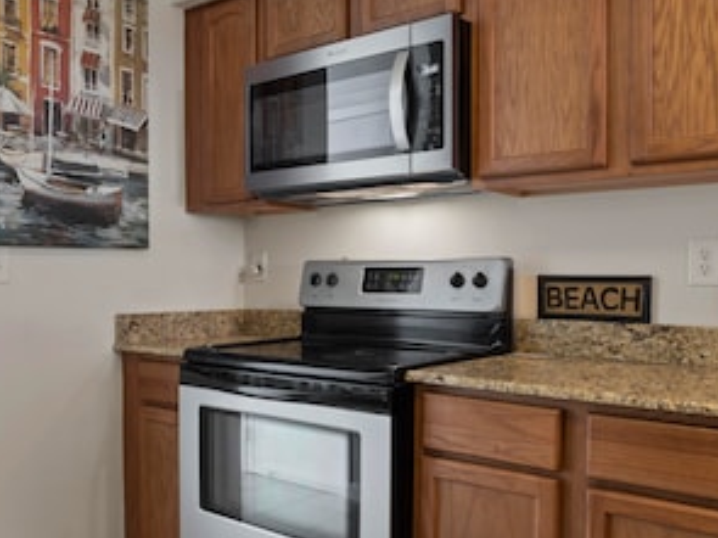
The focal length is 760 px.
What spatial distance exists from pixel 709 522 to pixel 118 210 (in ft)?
6.42

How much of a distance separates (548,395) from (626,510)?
265 mm

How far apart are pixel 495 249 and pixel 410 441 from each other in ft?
2.67

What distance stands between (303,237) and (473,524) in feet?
4.63

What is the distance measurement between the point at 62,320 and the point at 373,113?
1.21 m

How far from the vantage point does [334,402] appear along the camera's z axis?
1.93 meters

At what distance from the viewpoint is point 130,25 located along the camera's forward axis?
266 cm

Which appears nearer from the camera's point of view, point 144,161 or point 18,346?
point 18,346

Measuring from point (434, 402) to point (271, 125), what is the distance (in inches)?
44.9

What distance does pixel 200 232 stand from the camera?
9.53 ft

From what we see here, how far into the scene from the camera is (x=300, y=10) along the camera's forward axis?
2.55 metres

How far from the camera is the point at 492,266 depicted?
2.37 meters

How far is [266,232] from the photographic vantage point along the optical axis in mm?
3035

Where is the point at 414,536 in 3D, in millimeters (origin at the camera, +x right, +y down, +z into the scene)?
(130, 661, 1891)

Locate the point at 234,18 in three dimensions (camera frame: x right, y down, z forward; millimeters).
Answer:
(-457, -903, 2733)

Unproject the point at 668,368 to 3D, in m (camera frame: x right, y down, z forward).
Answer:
(0.77, 0.26, 2.06)

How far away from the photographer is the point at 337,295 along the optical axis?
8.84 ft

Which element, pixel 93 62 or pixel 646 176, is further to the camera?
pixel 93 62

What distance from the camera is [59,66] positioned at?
2.42m

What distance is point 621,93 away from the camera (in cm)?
199

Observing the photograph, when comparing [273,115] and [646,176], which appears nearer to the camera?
[646,176]
